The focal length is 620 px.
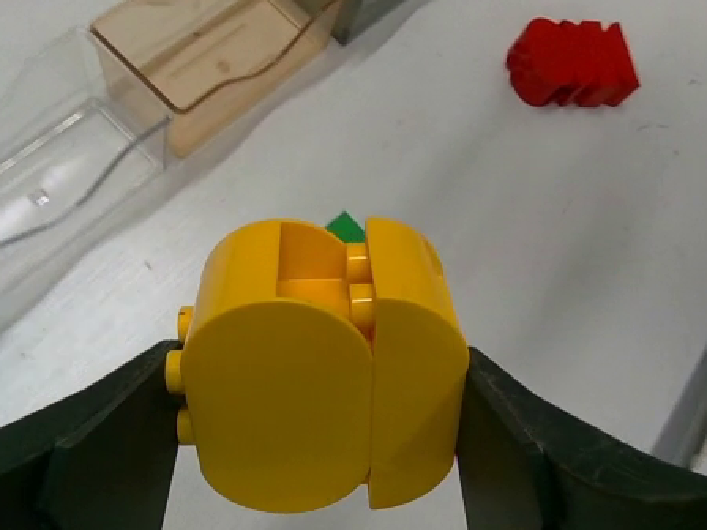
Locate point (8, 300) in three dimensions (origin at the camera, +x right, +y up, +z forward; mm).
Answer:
(-208, -21, 367)

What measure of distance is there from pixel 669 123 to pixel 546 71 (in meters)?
0.146

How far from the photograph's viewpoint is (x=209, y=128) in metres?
0.426

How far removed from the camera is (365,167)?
1.515 feet

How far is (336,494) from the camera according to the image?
0.453 feet

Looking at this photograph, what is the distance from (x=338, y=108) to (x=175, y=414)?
14.61 inches

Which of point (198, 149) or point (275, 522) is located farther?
point (198, 149)

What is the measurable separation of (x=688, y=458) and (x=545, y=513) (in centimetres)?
45.2

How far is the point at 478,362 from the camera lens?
0.130m

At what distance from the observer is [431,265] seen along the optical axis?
0.132m

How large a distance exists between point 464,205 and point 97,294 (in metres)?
0.268

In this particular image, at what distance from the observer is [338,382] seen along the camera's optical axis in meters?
0.121

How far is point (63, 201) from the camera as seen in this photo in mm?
395

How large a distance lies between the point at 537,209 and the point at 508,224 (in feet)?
0.100

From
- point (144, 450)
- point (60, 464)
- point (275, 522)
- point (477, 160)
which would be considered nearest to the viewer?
point (60, 464)

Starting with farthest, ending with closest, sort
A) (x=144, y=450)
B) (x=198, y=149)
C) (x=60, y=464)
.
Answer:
1. (x=198, y=149)
2. (x=144, y=450)
3. (x=60, y=464)

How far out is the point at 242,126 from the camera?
1.465 feet

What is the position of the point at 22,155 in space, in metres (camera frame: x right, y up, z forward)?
(-0.214, 0.071, 0.397)

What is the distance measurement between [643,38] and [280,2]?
0.340 meters

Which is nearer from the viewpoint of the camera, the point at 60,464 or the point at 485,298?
the point at 60,464

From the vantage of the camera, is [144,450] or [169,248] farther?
[169,248]

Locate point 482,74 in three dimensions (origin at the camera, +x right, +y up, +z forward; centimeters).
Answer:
(10.6, 15.7, 52.0)

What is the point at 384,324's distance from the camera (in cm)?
11.7
